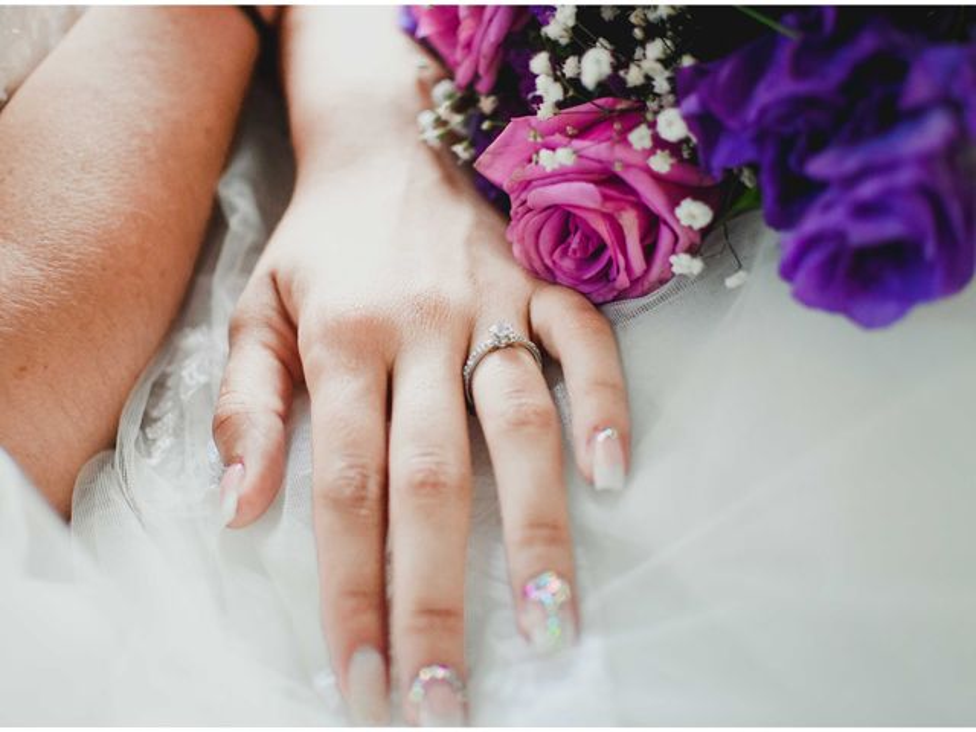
1. Looking at this photo, what's the depth of the diamond ring? (in centimeters)
31.3 centimetres.
2. width of the diamond ring? (in centimeters)
1.7 centimetres.
